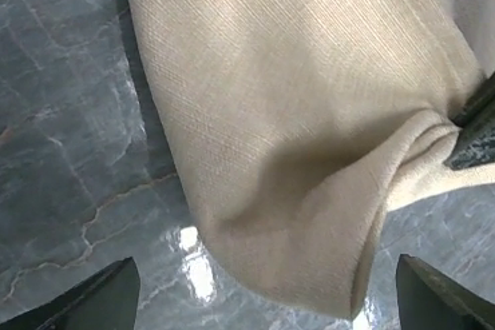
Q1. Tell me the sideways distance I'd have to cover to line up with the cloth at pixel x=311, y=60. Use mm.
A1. Close to 14 mm right.

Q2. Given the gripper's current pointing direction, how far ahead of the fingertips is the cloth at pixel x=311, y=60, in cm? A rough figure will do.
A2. The cloth at pixel x=311, y=60: 7 cm.

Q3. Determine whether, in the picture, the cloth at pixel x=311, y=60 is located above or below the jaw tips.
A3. The cloth at pixel x=311, y=60 appears above the jaw tips in the picture.

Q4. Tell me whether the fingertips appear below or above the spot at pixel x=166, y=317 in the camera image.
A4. In the camera image, the fingertips are above the spot at pixel x=166, y=317.

